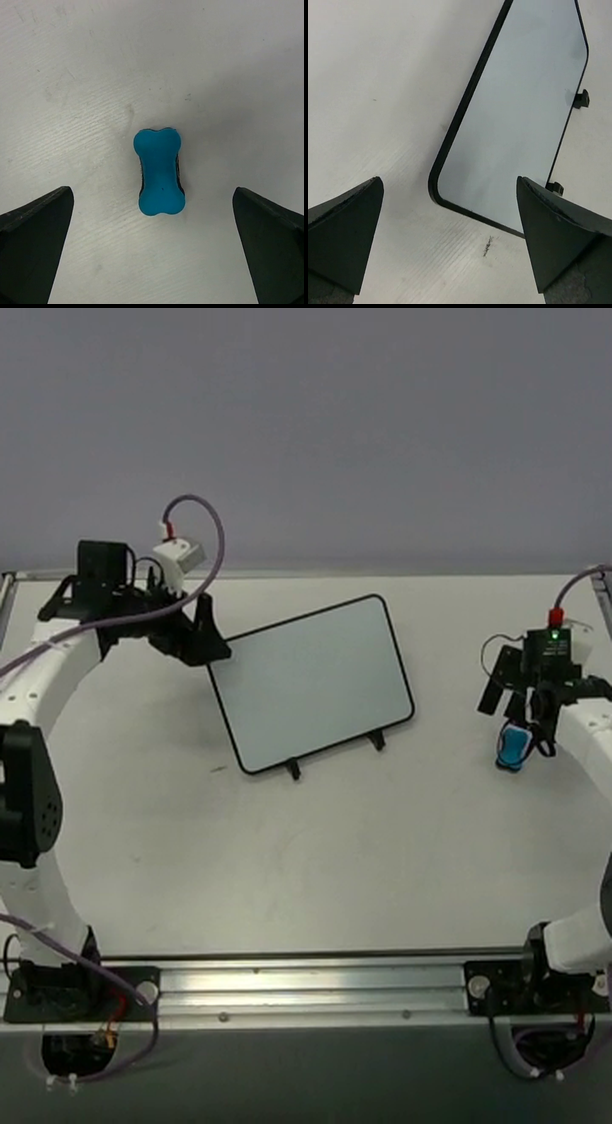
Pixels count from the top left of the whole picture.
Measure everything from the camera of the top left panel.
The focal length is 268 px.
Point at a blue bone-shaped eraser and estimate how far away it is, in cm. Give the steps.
Pixel: (159, 171)
Edges: (156, 130), (162, 213)
Span in the image = sqrt((162 - 156)^2 + (213 - 130)^2) = 83 px
True span ≈ 6.9 cm
Distance from the camera = focal length * true span / span in the image = 268 * 6.9 / 83 = 22.3 cm
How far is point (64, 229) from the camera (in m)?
0.14
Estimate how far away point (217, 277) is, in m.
0.26
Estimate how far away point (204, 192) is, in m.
0.24
